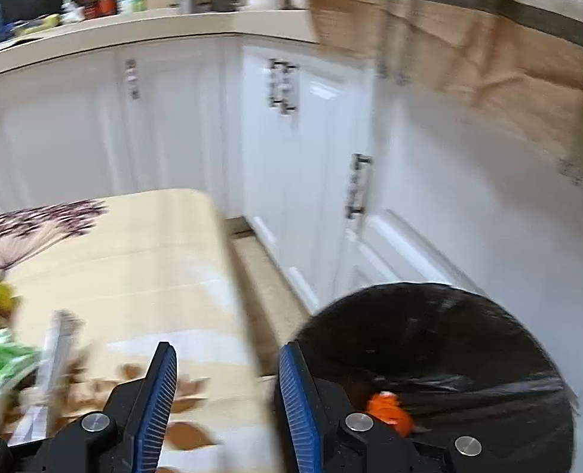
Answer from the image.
Looking at the spot at x=408, y=61 and the spot at x=38, y=294, the one further back is the spot at x=408, y=61.
A straight line from the spot at x=38, y=294 to the spot at x=160, y=362 would be 17.2 cm long.
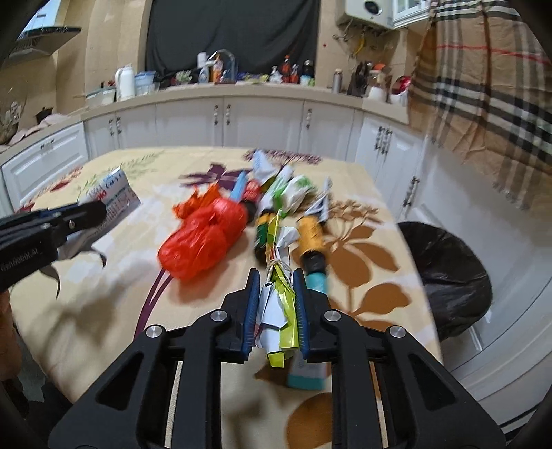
Looking at the spot at x=335, y=264 and the spot at x=202, y=131, the one further back is the spot at x=202, y=131.
A straight line from the spot at x=335, y=264 to the spot at x=202, y=131 would be 116.1 cm long.
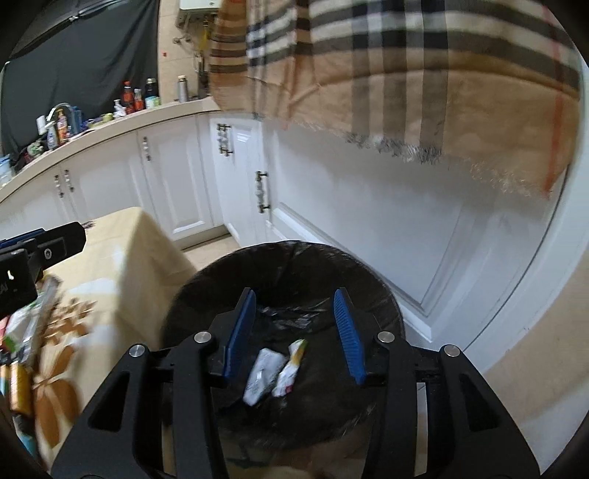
Looking at the spot at x=389, y=247 and the spot at x=451, y=274, the one further back is the spot at x=389, y=247.
A straight line from the spot at x=410, y=139 to the spot at x=183, y=79 would be 149.4 cm long.
